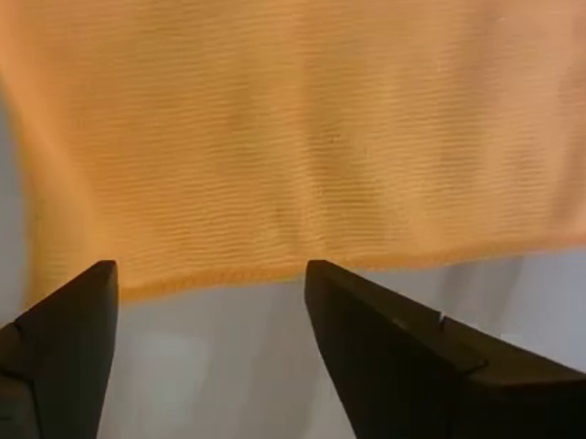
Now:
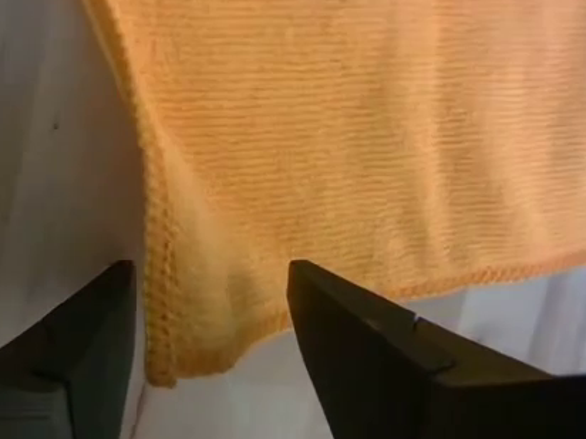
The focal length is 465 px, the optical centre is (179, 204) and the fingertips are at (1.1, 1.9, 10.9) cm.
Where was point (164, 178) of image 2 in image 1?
[46, 183]
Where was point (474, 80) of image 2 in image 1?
[346, 85]
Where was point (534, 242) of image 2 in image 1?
[418, 236]
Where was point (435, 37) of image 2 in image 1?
[300, 45]
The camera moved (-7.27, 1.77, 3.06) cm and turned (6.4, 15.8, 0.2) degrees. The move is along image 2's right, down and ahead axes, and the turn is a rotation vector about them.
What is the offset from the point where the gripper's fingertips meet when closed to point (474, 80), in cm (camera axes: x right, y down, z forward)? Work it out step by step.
Match in image 1: (346, 85)
Lens distortion: small
Corrected for the turn = (346, 85) rotated by (-6.4, -15.8, -0.2) degrees = (209, 144)
Shift in x = 209 − 474 = -265 px
Pixels from centre = 209 − 179 = 30 px
Depth = (focal length × move right − pixels from centre × move ahead) ÷ shift = (465 × (-7.27) − 30 × 3.06) ÷ (-265) = (-3380.55 − 91.8) ÷ (-265) = -3472.35 ÷ (-265) = 13.1 cm
Right of the camera = (x − centre x) × depth ÷ focal length = (474 − 179) × 13.1 ÷ 465 = 8.3 cm
Down from the camera = (y − centre y) × depth ÷ focal length = (80 − 204) × 13.1 ÷ 465 = -3.5 cm
Offset = (right, down, depth) − fingertips = (8.3, -3.5, 13.1) − (1.1, 1.9, 10.9) = (7.2, -5.4, 2.2) cm
Would the fingertips close on that exact spot? no
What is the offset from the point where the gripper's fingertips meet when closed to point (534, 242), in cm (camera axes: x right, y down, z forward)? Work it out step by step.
Match in image 1: (418, 236)
Lens distortion: small
Corrected for the turn = (418, 236) rotated by (-6.4, -15.8, -0.2) degrees = (275, 283)
Shift in x = 275 − 534 = -259 px
Pixels from centre = 275 − 179 = 96 px
Depth = (focal length × move right − pixels from centre × move ahead) ÷ shift = (465 × (-7.27) − 96 × 3.06) ÷ (-259) = (-3380.55 − 293.76) ÷ (-259) = -3674.31 ÷ (-259) = 14.2 cm
Right of the camera ≈ 11.0 cm
Down from the camera ≈ 1.2 cm
Offset = (right, down, depth) − fingertips = (11.0, 1.2, 14.2) − (1.1, 1.9, 10.9) = (9.9, -0.7, 3.3) cm
Would the fingertips close on that exact spot? no
